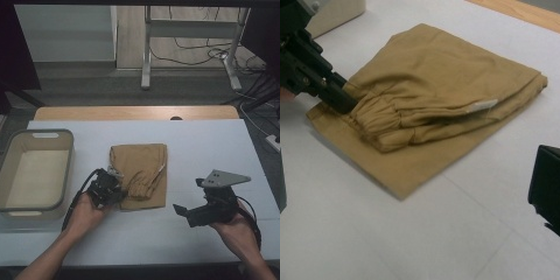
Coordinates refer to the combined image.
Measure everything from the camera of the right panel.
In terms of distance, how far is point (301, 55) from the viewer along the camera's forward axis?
0.23m

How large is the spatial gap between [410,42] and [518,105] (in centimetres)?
14.8

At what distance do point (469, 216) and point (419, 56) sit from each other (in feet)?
0.59

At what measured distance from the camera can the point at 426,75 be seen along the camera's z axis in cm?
28.1

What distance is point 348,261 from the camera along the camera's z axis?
0.19 meters

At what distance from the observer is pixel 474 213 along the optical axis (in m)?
0.22

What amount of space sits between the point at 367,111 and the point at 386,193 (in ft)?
0.27

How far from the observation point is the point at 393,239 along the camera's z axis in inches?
8.01

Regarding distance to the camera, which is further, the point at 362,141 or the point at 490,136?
the point at 490,136

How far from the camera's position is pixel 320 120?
264 millimetres

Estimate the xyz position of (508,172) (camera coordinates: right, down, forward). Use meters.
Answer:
(0.080, 0.030, 0.248)

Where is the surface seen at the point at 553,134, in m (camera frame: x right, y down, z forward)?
(0.134, -0.005, 0.278)

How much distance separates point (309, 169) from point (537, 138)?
230mm

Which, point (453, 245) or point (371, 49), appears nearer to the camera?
point (453, 245)

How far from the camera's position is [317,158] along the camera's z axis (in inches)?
9.66

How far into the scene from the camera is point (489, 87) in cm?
29.0

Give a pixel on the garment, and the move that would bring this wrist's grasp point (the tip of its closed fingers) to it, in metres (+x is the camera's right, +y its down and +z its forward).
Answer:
(439, 99), offset (0.026, -0.049, 0.145)

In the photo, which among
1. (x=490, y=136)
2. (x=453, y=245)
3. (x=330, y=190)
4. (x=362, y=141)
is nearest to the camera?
(x=453, y=245)
